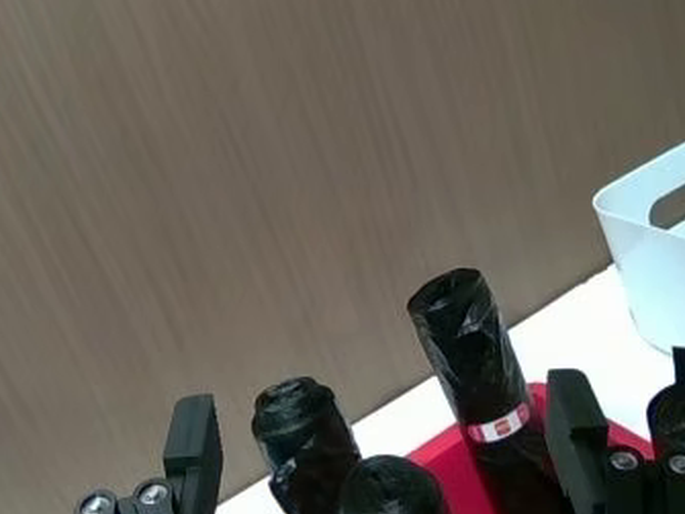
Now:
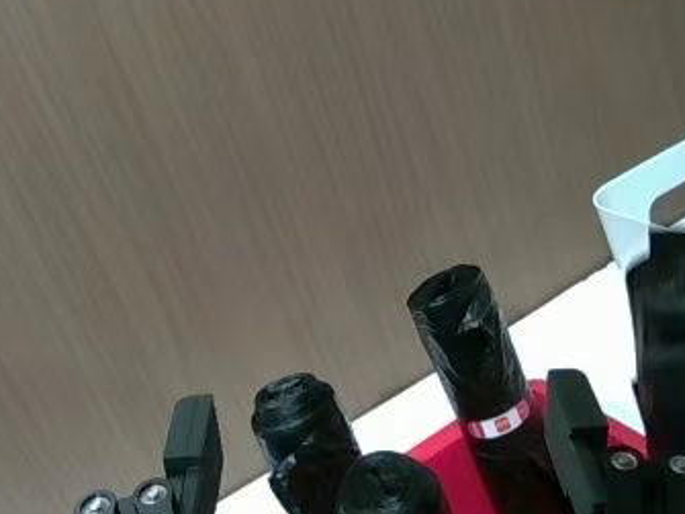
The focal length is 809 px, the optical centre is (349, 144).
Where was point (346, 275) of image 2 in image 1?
[346, 277]
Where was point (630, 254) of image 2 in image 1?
[631, 257]
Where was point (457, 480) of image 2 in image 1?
[457, 483]
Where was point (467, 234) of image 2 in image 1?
[467, 236]
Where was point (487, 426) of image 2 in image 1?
[487, 430]
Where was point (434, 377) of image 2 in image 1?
[434, 381]
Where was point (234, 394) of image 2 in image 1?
[234, 394]
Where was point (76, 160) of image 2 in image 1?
[76, 163]
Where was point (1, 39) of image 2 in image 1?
[1, 42]
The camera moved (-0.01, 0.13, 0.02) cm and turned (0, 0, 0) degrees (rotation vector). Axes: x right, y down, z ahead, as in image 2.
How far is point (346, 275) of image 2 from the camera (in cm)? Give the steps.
Match in image 1: (346, 277)
Lens distortion: small
Without the rotation = (346, 277) rotated by (0, 0, 0) degrees = (346, 277)
Shift in y = 277 − 275 = 2 px, too small to triangulate
Estimated depth ≈ 59.2 cm
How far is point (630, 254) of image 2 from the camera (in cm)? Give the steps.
Match in image 1: (631, 257)
Lens distortion: small
Without the rotation = (631, 257) rotated by (0, 0, 0) degrees = (631, 257)
Shift in y = 257 − 254 = 3 px, too small to triangulate
Estimated depth ≈ 53.8 cm
